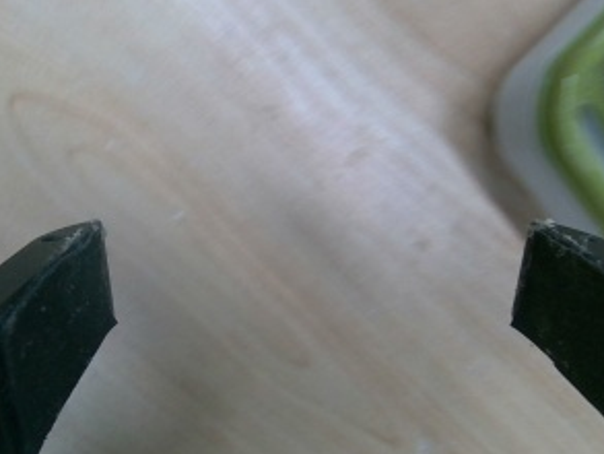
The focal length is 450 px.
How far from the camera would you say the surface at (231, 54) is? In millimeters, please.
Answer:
140 millimetres
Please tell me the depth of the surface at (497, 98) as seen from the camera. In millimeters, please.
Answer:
157 millimetres
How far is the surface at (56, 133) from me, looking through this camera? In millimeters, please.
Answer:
133 millimetres
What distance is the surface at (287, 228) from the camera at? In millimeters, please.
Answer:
149 millimetres
